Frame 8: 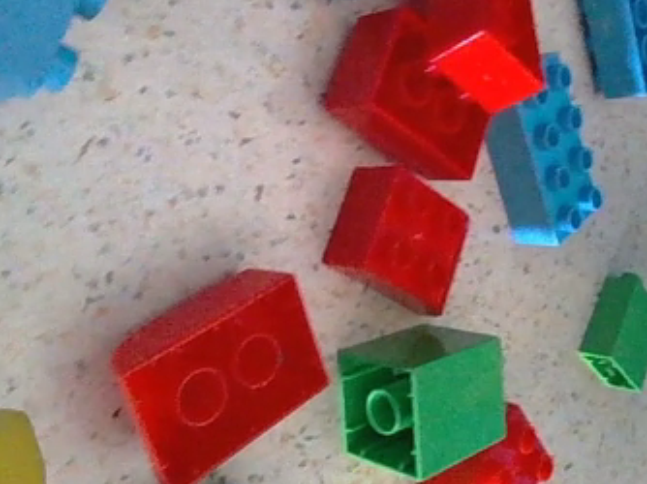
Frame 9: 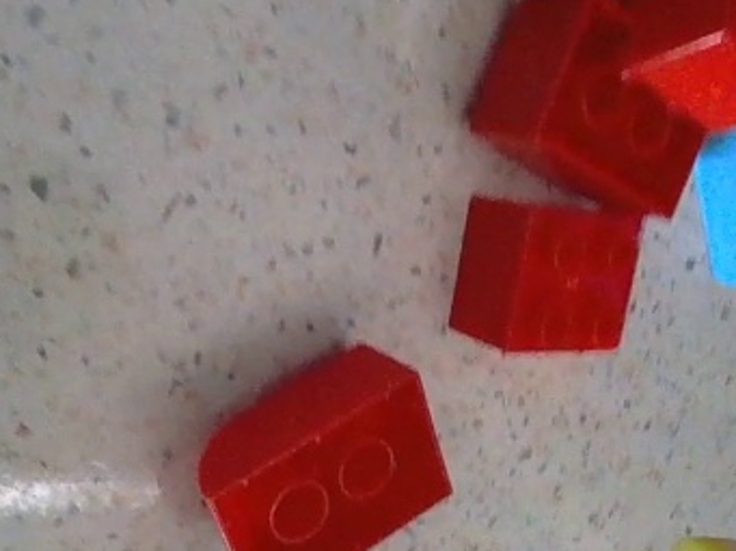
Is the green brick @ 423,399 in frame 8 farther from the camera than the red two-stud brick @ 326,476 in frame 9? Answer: yes
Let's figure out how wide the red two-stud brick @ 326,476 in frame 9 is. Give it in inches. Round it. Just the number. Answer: 2
